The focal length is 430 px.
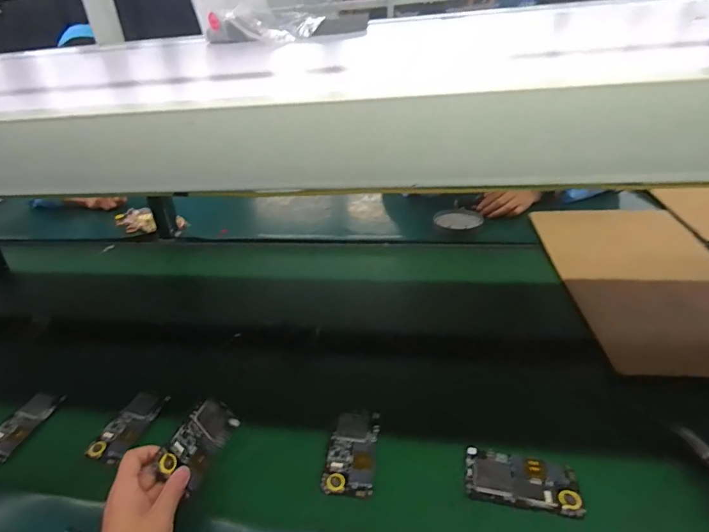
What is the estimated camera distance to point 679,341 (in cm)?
73.0

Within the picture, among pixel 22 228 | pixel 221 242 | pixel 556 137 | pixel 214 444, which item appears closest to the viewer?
pixel 556 137

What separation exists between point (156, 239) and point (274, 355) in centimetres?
55.6

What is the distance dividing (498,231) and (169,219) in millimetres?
796

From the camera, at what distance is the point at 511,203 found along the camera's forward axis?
1082mm

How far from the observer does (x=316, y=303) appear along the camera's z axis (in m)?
0.823

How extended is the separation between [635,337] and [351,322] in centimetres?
46.9

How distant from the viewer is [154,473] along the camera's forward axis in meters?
0.480

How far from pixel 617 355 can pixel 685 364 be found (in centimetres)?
8.5

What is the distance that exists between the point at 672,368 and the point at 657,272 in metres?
0.224

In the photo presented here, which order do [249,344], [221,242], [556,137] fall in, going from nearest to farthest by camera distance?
[556,137]
[249,344]
[221,242]

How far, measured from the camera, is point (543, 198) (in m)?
1.123

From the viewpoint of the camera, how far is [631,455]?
23.88 inches

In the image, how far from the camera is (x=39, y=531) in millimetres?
484

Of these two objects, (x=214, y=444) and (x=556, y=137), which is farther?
(x=214, y=444)

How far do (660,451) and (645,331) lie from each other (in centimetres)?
21.8

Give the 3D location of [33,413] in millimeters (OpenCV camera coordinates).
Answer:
(-500, 230, 625)

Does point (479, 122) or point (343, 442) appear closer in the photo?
point (479, 122)

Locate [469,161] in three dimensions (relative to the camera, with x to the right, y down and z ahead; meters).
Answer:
(0.060, -0.055, 0.234)

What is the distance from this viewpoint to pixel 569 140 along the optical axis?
8.65 inches

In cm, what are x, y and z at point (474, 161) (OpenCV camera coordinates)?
(6.2, -5.5, 23.3)

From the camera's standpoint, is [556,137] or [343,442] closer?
[556,137]

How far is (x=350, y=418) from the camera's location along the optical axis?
607 mm
